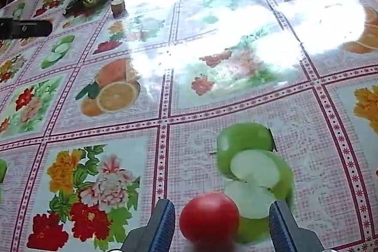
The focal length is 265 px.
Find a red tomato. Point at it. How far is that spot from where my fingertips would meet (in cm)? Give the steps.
Where the fingertips would meet: at (221, 210), depth ≈ 12.9 cm
Red tomato: at (209, 219), depth ≈ 13.2 cm
Forward = object depth - fingertip depth = 13.2 - 12.9 = 0.3 cm
Right of the fingertips ≈ -0.6 cm
Down from the fingertips ≈ 0.6 cm
Distance = √(forward² + right² + down²) = √(0.3² + (-0.6)² + 0.6²) = 0.9 cm
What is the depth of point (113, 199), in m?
0.172
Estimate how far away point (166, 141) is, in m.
0.199
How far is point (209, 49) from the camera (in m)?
0.261
